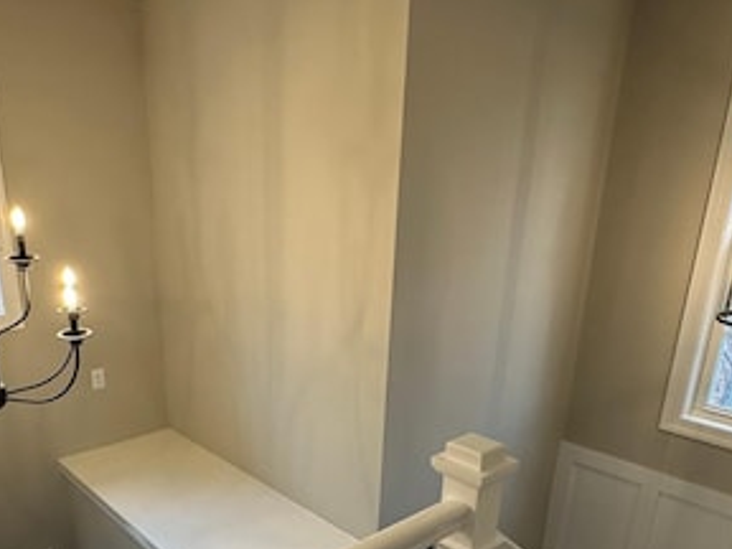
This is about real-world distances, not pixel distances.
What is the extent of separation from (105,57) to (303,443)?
231 centimetres

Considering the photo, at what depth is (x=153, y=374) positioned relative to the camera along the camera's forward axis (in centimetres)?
397

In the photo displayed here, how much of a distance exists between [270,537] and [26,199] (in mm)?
2153

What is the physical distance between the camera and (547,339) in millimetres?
3608

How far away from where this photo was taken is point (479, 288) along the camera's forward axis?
3.09 metres

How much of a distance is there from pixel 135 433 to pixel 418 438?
6.50 ft

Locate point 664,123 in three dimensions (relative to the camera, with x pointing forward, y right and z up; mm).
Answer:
(3536, 1358, 649)

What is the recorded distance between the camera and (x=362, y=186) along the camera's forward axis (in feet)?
8.94

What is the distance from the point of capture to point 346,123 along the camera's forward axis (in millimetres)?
2760

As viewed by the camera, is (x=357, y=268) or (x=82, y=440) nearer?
(x=357, y=268)

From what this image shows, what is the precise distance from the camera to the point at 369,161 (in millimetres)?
2690

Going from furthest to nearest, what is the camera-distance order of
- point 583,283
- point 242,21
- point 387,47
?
1. point 583,283
2. point 242,21
3. point 387,47

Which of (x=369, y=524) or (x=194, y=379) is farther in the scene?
(x=194, y=379)

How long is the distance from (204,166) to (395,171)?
129 cm

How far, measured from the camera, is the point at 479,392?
3.22 metres

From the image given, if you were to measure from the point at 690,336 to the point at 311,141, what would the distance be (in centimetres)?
208

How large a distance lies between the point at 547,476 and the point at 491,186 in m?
1.84

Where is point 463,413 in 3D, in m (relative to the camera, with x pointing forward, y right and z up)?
(3.14, 0.44, -0.67)

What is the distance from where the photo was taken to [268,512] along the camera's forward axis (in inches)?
124

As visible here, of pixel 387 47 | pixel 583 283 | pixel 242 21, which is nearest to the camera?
pixel 387 47

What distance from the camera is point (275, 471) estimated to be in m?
3.31

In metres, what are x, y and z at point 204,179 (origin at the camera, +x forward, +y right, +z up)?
(3.49, -0.86, 0.47)

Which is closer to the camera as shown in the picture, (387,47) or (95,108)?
(387,47)
